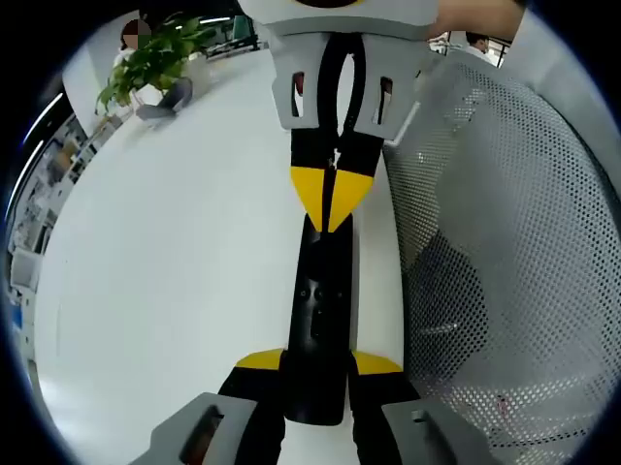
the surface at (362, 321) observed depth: 13.6 cm
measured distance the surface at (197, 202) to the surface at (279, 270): 12.8 cm
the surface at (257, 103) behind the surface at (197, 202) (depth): 10.5 cm
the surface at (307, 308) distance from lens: 13.4 cm
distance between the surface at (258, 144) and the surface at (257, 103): 16.0 cm
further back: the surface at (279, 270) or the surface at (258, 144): the surface at (258, 144)
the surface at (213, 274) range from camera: 15.4 cm
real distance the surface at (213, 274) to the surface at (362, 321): 12.3 cm
